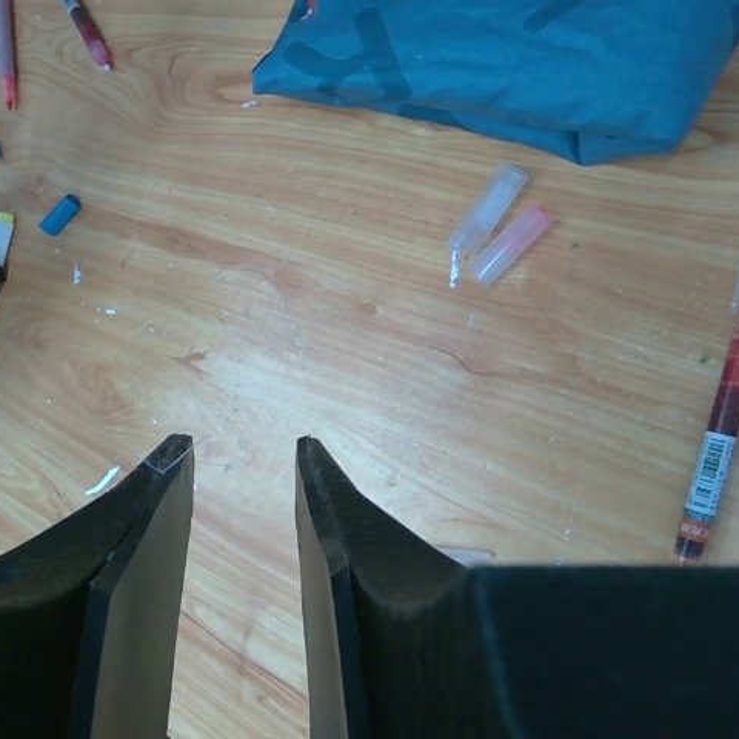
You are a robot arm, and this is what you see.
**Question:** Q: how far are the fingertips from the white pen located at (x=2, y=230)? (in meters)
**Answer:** 0.402

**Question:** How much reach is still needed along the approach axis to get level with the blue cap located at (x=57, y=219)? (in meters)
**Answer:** 0.280

